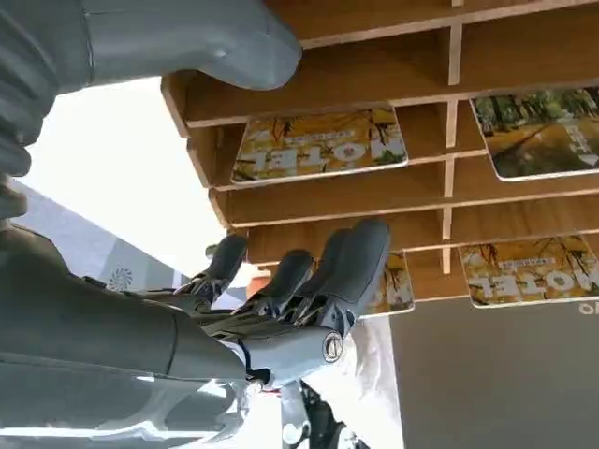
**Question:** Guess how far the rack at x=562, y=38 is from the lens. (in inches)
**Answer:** 5.4 inches.

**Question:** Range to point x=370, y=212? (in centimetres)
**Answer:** 16.8 centimetres.

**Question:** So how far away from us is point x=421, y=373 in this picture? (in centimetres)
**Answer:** 29.2 centimetres.

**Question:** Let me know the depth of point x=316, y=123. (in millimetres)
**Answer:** 136 millimetres.

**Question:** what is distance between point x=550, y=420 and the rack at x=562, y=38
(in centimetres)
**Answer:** 23.7 centimetres.

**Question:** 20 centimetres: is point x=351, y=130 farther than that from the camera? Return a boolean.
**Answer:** False

